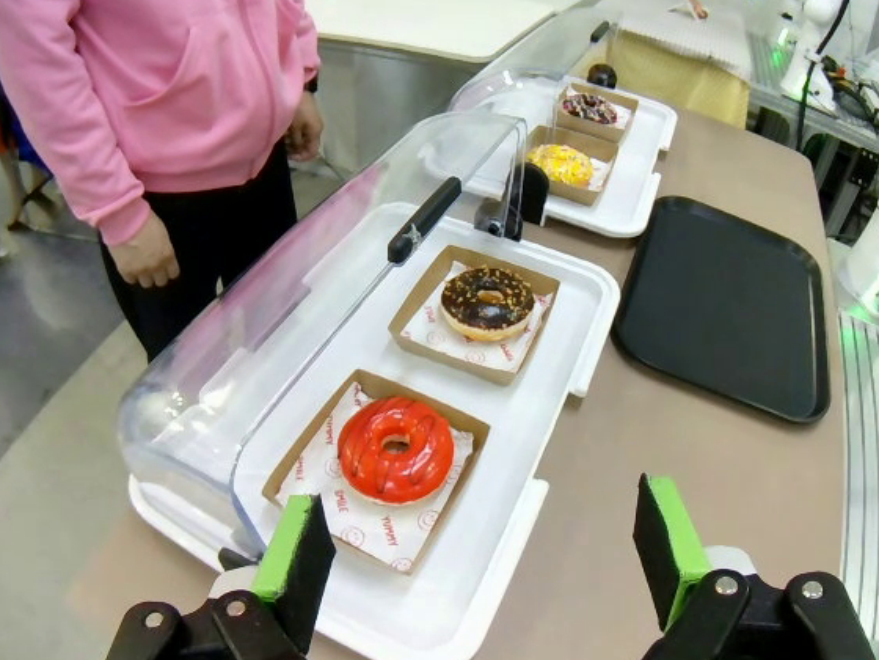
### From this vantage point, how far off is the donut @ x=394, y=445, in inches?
Approx. 17.9 inches.

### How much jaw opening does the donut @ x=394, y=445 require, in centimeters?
Approx. 9.1 centimeters.

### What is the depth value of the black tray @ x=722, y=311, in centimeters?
Approx. 61.6 centimeters.

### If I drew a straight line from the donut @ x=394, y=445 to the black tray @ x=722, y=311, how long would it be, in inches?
Approx. 16.6 inches.

